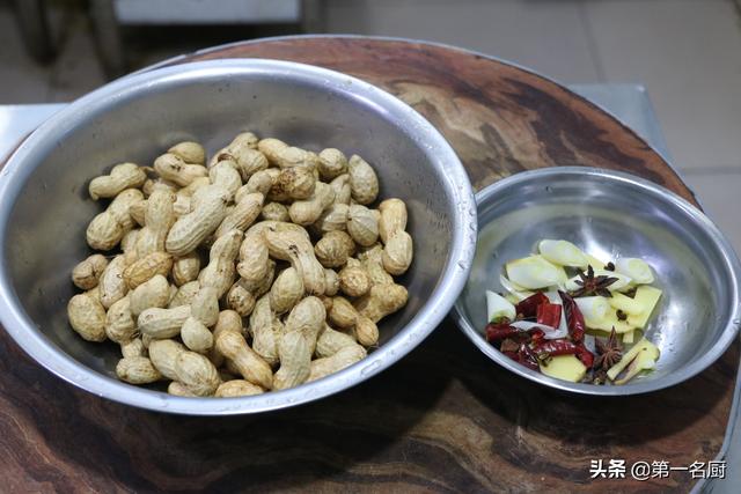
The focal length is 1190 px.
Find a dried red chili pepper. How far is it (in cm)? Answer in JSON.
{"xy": [573, 317], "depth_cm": 71.0}
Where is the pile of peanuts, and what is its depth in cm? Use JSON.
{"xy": [241, 266], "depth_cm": 67.8}
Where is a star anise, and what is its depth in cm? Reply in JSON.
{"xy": [593, 284], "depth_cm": 72.6}
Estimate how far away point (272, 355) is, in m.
0.661
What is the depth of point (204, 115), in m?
0.767
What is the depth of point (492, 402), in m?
0.682
